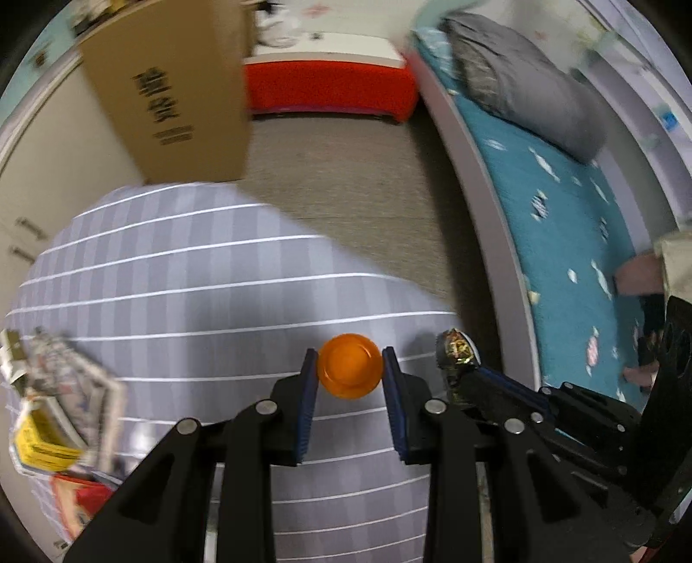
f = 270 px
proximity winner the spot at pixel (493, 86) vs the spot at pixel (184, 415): The spot at pixel (184, 415).
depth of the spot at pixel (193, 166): 83.0 cm.
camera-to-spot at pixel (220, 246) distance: 18.8 cm.
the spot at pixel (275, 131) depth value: 107.3 cm.
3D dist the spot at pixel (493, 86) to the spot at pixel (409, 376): 105.8 cm.
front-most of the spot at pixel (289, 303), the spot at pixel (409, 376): The spot at pixel (409, 376).
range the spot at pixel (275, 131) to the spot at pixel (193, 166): 44.8 cm.
